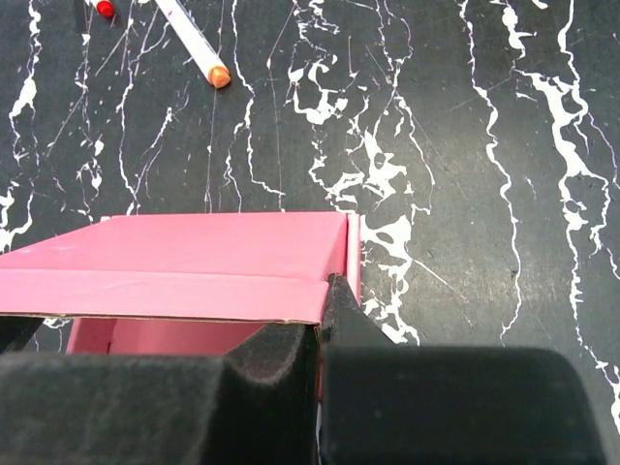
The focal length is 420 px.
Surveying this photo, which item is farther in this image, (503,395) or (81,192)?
(81,192)

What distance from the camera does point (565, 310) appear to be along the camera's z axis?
0.186 metres

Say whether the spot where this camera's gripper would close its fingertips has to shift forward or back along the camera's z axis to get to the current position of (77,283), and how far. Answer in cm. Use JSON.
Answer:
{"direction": "back", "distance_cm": 2.6}

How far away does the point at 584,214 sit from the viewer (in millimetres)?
195

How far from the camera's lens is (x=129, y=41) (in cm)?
27.8

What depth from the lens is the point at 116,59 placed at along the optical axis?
27.6 centimetres

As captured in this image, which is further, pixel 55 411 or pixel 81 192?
pixel 81 192

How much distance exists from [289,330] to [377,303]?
0.116 m

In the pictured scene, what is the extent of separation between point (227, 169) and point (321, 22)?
0.107 metres

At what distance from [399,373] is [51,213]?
0.270 m

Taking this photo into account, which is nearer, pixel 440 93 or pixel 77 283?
pixel 77 283

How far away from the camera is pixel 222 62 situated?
25.5 cm

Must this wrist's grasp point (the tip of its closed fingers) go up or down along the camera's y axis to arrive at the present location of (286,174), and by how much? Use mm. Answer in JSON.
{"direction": "up", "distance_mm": 50}

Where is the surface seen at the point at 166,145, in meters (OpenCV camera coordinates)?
(-0.083, -0.050, 0.251)

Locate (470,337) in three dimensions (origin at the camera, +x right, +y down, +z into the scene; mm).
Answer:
(75, 49, 191)

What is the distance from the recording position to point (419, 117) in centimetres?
22.6

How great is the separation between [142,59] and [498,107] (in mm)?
216

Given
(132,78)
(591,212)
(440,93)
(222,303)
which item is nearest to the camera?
(222,303)

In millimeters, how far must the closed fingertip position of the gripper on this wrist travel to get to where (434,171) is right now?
103

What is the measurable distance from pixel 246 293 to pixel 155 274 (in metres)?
0.028

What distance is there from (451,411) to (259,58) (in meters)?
0.258

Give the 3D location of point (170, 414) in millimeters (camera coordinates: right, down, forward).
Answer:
(-10, 13, 31)

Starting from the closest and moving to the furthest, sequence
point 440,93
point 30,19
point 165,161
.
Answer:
point 440,93 < point 165,161 < point 30,19

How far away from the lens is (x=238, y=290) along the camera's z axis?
113 millimetres

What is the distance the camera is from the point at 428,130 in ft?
0.731

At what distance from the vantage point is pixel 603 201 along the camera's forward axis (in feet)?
0.640

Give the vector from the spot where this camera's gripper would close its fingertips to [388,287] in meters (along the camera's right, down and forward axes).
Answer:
(0.034, 0.008, 0.055)
